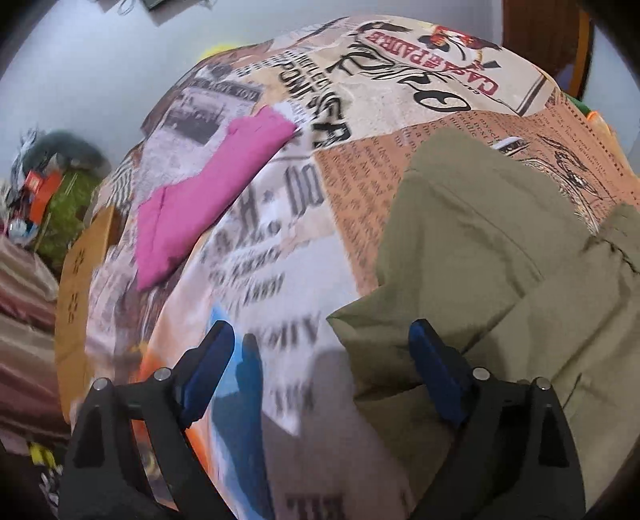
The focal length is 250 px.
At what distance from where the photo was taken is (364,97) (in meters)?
0.23

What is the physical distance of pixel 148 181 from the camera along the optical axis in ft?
1.14

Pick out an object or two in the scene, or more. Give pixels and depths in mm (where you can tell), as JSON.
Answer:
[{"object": "printed bedspread", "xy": [288, 223], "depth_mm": 193}, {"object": "wooden board", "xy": [80, 288]}, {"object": "folded pink garment", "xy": [208, 196], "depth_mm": 229}]

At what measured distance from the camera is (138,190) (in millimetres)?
359

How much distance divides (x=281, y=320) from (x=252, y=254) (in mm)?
73

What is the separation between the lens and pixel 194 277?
0.586ft

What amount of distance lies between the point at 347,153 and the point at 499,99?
0.829 ft

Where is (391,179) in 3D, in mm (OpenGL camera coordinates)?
(58, 65, -192)

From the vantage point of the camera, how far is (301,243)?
172mm

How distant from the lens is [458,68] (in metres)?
0.25

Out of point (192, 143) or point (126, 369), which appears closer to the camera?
point (126, 369)

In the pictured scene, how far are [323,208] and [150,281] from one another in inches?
8.39

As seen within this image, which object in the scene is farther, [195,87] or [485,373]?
[195,87]

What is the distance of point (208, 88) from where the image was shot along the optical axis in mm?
366

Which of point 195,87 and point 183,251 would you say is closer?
point 183,251

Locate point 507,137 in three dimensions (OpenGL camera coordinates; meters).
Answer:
(0.192, 0.124, -0.175)

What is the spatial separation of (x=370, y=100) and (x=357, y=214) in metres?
0.15

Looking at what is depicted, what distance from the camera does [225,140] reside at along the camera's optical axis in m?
0.29
